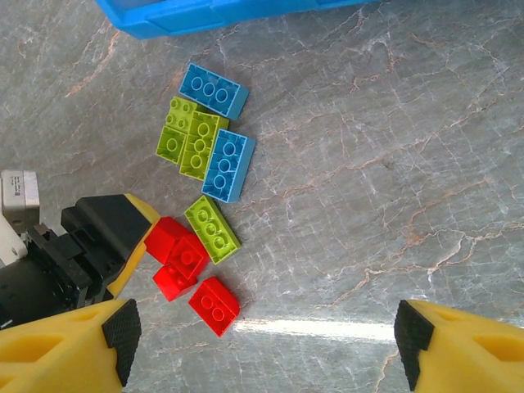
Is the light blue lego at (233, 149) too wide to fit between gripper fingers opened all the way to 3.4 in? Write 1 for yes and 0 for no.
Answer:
0
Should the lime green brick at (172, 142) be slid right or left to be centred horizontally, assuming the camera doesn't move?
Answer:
right
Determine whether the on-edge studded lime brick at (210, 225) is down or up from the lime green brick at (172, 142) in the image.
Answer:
down
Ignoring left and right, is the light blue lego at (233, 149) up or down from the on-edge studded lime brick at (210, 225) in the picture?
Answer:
up
